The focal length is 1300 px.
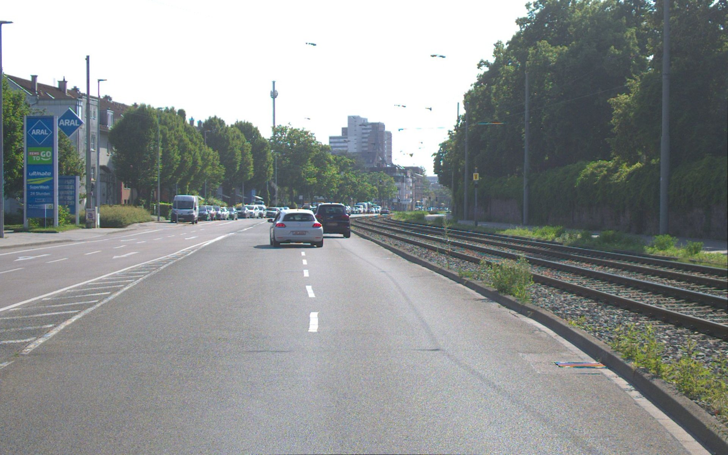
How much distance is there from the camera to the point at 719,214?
49223 millimetres

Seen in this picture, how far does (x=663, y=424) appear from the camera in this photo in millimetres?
9190

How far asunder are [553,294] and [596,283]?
4886mm

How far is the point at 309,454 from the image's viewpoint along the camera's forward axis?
8002 mm

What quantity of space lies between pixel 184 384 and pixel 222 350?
254 centimetres

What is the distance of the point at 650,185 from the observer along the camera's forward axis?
57708 millimetres

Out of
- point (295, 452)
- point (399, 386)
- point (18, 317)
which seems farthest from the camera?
point (18, 317)

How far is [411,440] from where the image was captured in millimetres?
8539

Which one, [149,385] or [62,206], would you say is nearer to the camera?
[149,385]

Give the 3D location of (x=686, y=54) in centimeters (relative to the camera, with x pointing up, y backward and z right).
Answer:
(733, -5693, 1426)

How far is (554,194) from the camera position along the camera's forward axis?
262 ft

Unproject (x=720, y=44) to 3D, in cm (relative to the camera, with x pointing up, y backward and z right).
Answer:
(775, -5694, 1575)

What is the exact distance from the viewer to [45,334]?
49.5 feet

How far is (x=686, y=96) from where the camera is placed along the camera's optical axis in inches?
2134

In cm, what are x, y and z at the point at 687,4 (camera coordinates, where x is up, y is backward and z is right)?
(997, -5967, 1497)

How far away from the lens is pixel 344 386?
10893mm

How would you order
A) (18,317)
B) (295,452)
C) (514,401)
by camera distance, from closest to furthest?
(295,452) < (514,401) < (18,317)

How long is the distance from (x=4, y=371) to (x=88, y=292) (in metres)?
10.6

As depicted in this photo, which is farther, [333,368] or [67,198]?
[67,198]

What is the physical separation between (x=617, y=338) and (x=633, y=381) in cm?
304

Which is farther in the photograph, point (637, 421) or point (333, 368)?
point (333, 368)

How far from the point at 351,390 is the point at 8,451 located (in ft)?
11.3

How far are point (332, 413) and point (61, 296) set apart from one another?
493 inches
